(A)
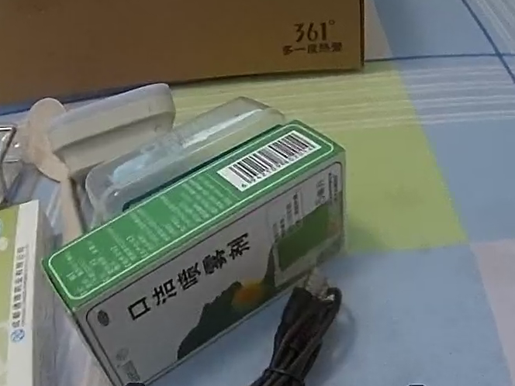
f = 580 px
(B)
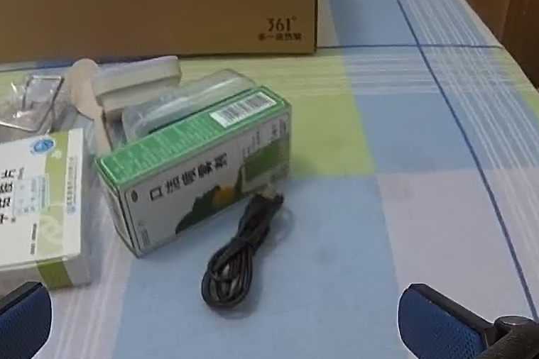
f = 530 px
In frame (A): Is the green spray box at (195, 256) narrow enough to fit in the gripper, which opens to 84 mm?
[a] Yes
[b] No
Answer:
[a] Yes
